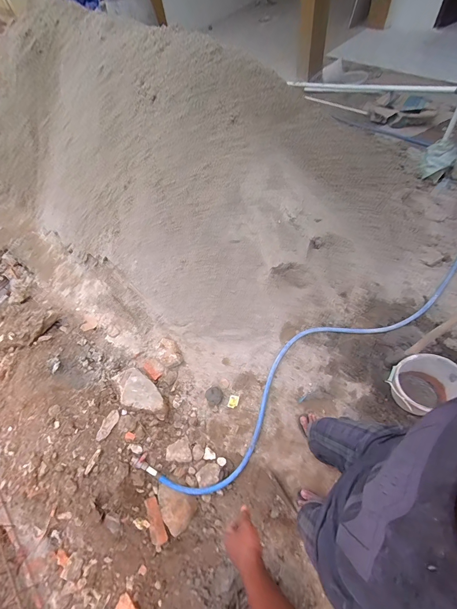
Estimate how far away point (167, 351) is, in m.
1.593
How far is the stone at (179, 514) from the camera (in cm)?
127.5
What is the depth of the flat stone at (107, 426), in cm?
134.8
